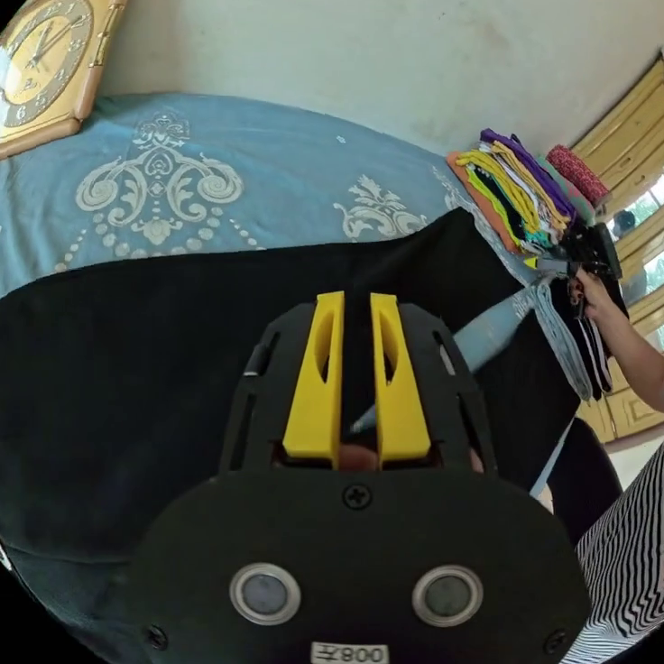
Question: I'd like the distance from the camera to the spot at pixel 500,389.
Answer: 38.6 cm

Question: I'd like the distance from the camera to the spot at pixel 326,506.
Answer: 5.0 cm

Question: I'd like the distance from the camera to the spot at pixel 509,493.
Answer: 4.5 cm

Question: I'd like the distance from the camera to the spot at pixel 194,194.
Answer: 30.4 cm

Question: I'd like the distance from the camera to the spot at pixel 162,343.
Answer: 22.5 cm

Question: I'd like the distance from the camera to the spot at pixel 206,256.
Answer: 28.1 cm

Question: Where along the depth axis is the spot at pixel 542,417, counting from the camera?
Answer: 41.2 cm

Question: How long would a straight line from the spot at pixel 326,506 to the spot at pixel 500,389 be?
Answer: 45.5 cm

